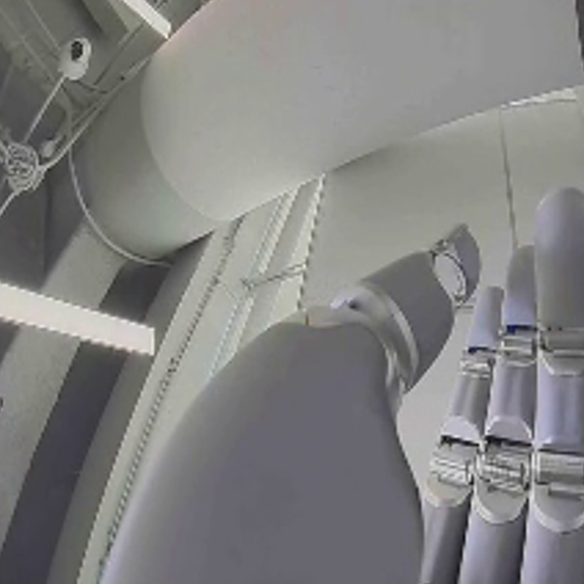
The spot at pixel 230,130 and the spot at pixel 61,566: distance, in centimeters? 135.2 cm
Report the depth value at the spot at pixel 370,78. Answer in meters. 1.029 m
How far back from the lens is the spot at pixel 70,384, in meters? 1.507 m
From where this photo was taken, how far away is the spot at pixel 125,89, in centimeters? 151.0 cm
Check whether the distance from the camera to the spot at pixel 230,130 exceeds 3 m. No
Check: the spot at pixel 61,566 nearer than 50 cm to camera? No
